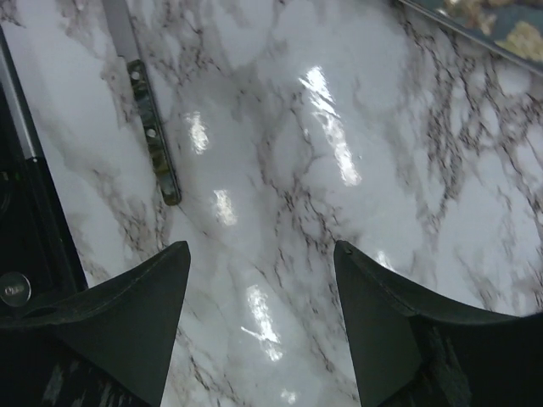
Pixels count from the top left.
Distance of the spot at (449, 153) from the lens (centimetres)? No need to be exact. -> Approx. 24 cm
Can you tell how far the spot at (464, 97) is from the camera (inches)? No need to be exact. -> Approx. 9 in
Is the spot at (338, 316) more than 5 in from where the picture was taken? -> Yes
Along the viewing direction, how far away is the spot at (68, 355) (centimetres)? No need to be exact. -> Approx. 6 cm
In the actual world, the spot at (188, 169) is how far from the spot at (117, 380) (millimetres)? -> Approx. 196 mm
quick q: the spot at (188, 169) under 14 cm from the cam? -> No
